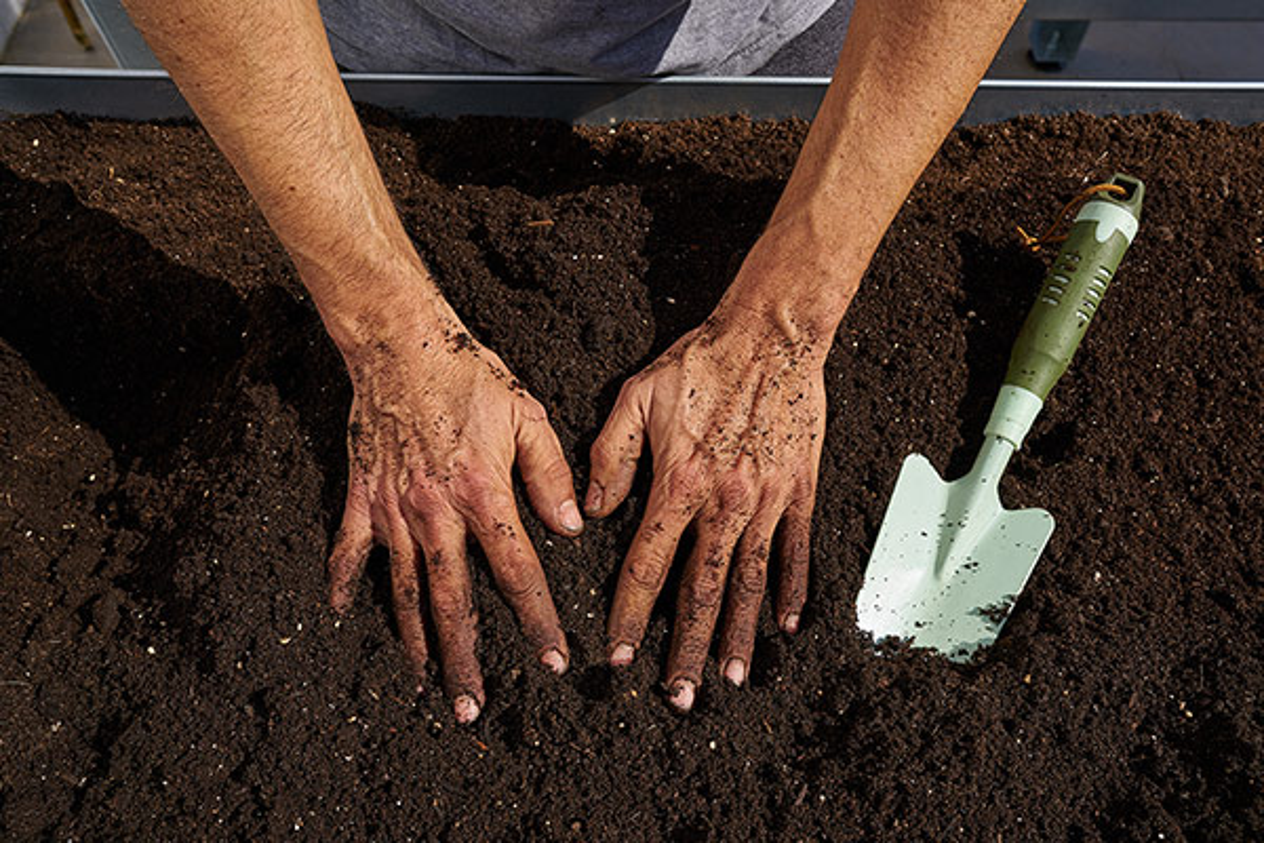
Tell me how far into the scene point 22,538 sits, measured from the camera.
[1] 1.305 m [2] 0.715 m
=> 2
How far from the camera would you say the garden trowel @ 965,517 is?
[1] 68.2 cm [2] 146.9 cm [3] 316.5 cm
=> 1
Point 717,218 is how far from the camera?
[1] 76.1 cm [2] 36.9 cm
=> 1
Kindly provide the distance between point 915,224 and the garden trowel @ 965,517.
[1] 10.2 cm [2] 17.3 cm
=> 2
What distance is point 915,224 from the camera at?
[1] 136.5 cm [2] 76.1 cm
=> 2
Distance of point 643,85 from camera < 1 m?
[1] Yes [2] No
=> 1
